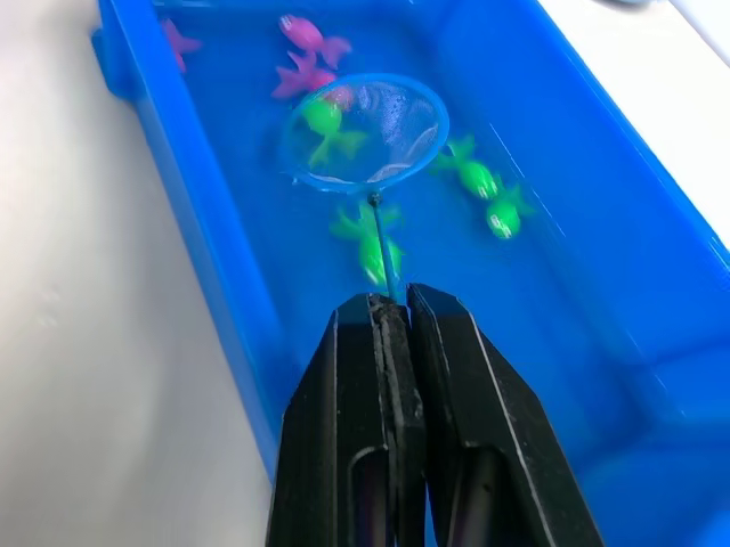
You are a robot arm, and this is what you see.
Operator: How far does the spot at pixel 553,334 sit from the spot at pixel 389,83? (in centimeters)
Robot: About 13.9 centimeters.
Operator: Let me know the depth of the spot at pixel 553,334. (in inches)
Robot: About 8.5 inches.
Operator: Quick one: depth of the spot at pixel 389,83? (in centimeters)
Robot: About 18.8 centimeters.
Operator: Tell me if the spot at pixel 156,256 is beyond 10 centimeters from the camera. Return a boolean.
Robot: True
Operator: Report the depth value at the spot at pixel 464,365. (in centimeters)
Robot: About 6.5 centimeters.
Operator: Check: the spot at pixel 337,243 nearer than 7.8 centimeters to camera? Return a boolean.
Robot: False
